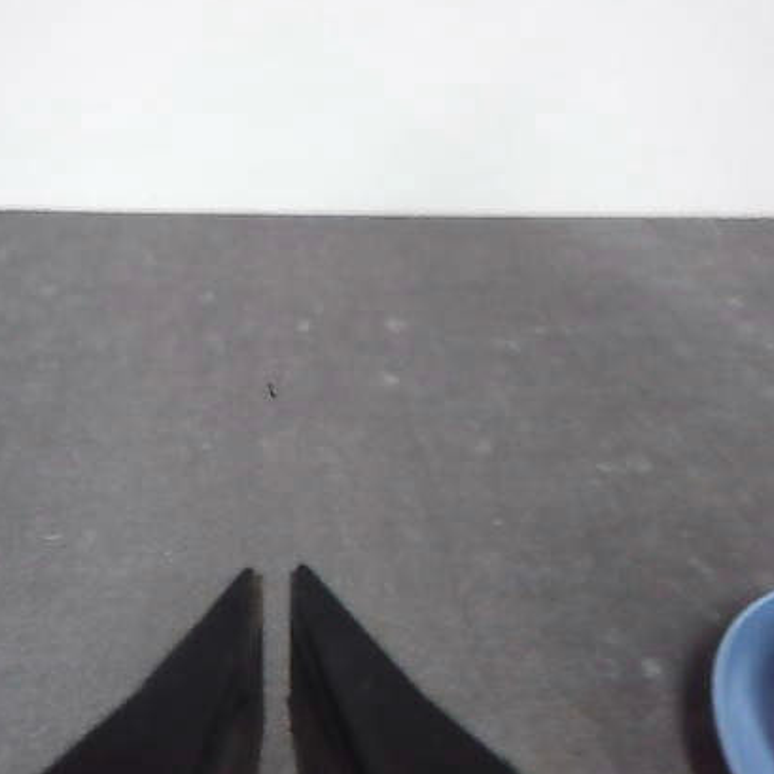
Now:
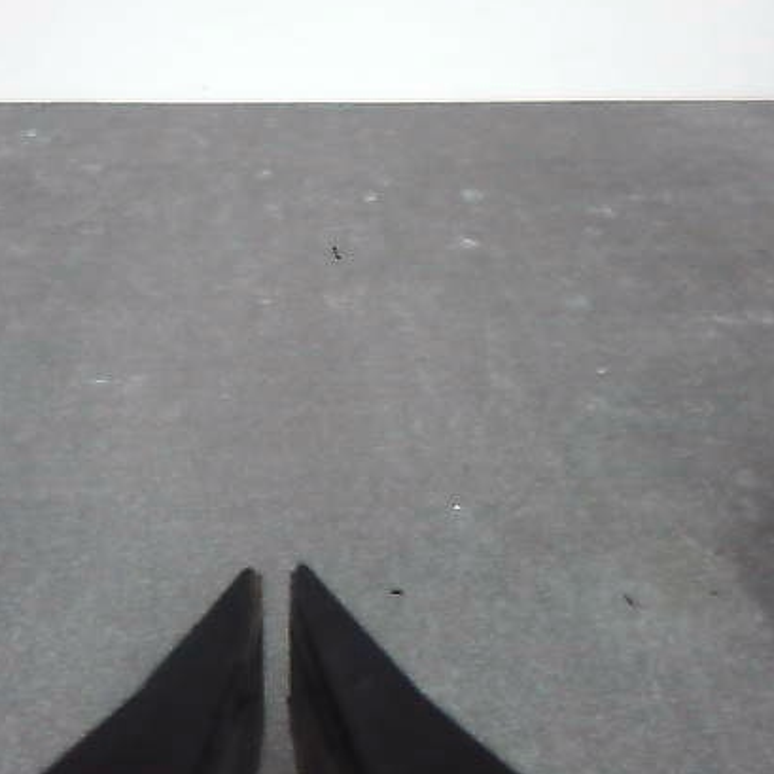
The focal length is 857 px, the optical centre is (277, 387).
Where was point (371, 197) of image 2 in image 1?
[305, 326]
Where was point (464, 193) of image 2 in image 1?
[388, 323]
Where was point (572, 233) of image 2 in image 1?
[482, 370]
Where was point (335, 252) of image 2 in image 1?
[271, 390]
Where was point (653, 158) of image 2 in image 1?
[558, 284]
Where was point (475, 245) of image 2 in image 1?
[396, 382]
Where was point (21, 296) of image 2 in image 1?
out of view
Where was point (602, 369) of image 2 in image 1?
[499, 521]
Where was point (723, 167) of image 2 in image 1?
[619, 295]
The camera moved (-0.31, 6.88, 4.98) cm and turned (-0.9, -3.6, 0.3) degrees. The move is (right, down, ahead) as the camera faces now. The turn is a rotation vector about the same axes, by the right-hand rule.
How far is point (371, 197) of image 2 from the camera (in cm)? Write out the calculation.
In image 1: (305, 326)
Lens distortion: small
Corrected for the turn = (305, 326) rotated by (0.9, 3.6, -0.3) degrees = (359, 312)
Shift in y = 312 - 197 = 115 px
Pixels from centre = 312 - 387 = -75 px
Depth = (focal length · move down - pixels from centre · move ahead) / shift = (857 · 6.88 - (-75) · 4.98) / 115 = (5896.16 - (-373.5)) / 115 = 6269.66 / 115 = 54.5 cm
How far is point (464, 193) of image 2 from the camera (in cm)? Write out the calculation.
In image 1: (388, 323)
Lens distortion: small
Corrected for the turn = (388, 323) rotated by (0.9, 3.6, -0.3) degrees = (443, 308)
Shift in y = 308 - 193 = 115 px
Pixels from centre = 308 - 387 = -79 px
Depth = (focal length · move down - pixels from centre · move ahead) / shift = (857 · 6.88 - (-79) · 4.98) / 115 = (5896.16 - (-393.42)) / 115 = 6289.58 / 115 = 54.7 cm
